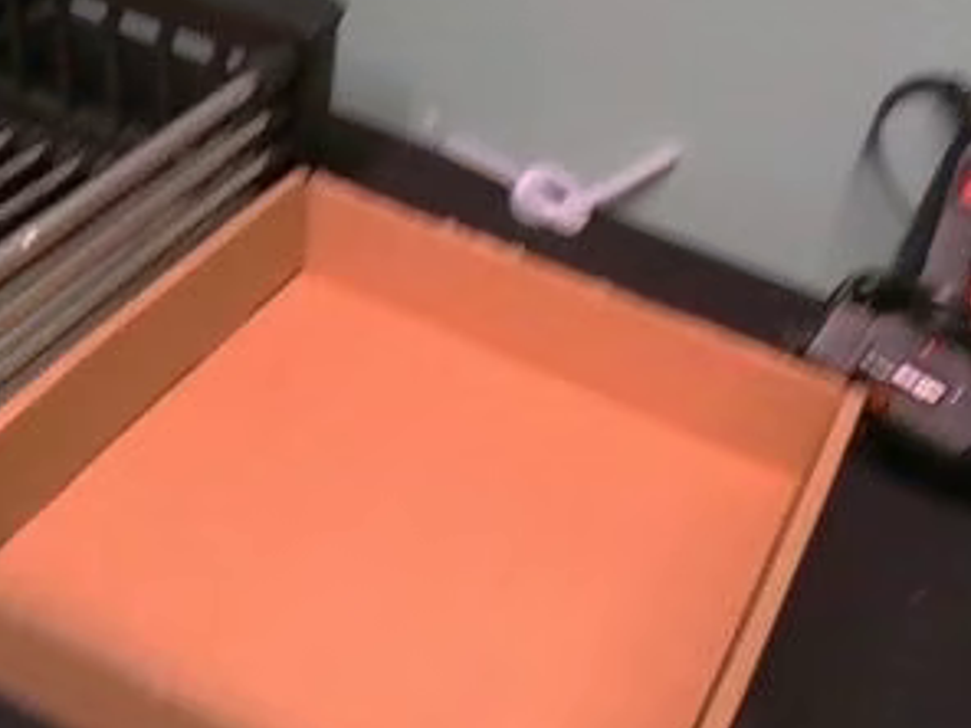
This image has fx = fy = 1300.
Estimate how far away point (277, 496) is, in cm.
38.0
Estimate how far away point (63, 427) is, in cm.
36.1
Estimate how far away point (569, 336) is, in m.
0.424
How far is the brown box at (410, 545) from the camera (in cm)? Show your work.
Physical size ≈ 20.1 cm
Endpoints: (53, 367), (737, 708)
Size in pixels = √((737 - 53)² + (708 - 367)²) = 764 px
Depth = focal length · physical size / size in pixels = 1300 · 20.1 / 764 = 34.2 cm
